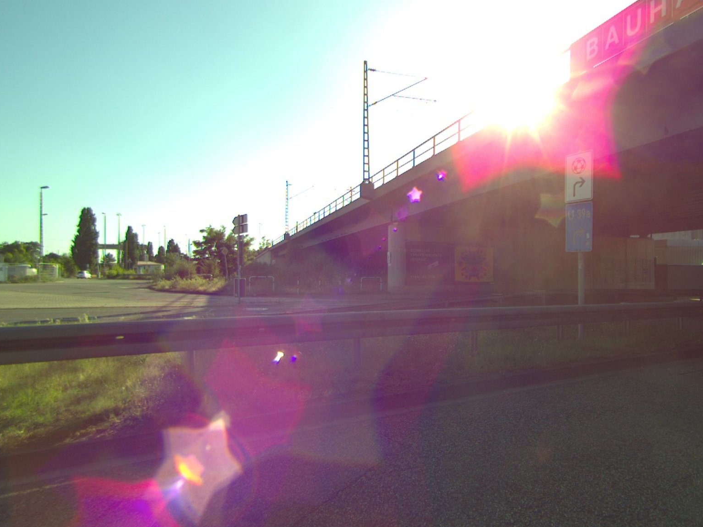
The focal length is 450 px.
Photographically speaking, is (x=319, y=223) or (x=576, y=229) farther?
(x=319, y=223)

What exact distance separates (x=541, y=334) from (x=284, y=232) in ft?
212

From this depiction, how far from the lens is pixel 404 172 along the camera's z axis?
24398 mm

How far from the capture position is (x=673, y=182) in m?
18.8

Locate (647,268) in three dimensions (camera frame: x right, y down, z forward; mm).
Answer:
(27483, 487, 41149)

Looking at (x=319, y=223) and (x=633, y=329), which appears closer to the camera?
(x=633, y=329)

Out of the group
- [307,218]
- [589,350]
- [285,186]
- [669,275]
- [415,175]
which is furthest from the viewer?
[285,186]

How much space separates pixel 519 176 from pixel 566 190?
9618 mm

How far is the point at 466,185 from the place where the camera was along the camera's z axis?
2220cm

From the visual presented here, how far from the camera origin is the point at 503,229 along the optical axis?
34.2 m

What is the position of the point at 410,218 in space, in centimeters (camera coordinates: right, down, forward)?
(414, -308, 3149)

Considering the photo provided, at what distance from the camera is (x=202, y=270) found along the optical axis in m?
34.4

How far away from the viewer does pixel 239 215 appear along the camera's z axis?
61.1 ft

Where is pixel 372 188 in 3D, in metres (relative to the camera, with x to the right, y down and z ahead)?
(1.42, -4.81, 29.85)

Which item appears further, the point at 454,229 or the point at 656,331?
the point at 454,229

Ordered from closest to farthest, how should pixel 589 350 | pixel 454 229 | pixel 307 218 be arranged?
pixel 589 350
pixel 454 229
pixel 307 218

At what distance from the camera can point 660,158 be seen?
1444 centimetres

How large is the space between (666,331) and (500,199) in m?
16.6

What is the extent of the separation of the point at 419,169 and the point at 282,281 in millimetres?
14513

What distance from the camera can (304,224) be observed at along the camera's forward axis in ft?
183

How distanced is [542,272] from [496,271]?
4.74 metres

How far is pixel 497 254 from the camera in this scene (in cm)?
3391

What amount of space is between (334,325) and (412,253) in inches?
1024
